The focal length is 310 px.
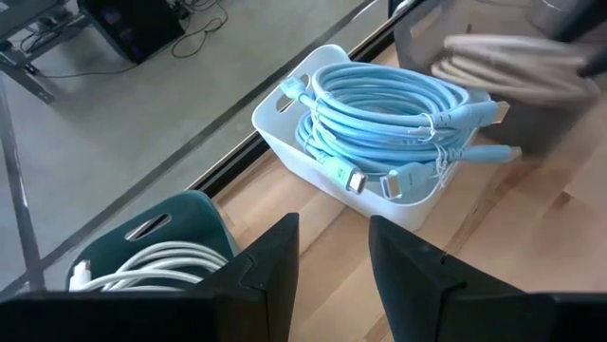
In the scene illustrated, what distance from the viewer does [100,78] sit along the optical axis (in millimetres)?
2348

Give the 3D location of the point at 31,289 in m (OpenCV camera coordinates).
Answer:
(-1.312, 0.549, 1.454)

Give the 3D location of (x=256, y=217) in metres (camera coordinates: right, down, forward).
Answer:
(-0.057, 0.049, 0.351)

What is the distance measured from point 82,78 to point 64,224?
1.377 meters

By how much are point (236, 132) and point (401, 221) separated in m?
1.507

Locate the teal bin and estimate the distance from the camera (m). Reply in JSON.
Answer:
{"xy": [180, 214], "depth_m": 0.303}

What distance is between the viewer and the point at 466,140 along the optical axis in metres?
0.232

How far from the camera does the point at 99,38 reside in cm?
266.3

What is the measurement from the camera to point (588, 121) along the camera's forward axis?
0.311m

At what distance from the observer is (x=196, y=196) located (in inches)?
11.26

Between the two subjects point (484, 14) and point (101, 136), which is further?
point (101, 136)

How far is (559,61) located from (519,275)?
0.576 feet

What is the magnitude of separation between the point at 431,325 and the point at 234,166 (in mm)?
342

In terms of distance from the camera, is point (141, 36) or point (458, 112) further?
point (141, 36)

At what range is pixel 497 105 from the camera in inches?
8.42

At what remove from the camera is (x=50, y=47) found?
2.296 meters

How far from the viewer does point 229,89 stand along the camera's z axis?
1.886 meters
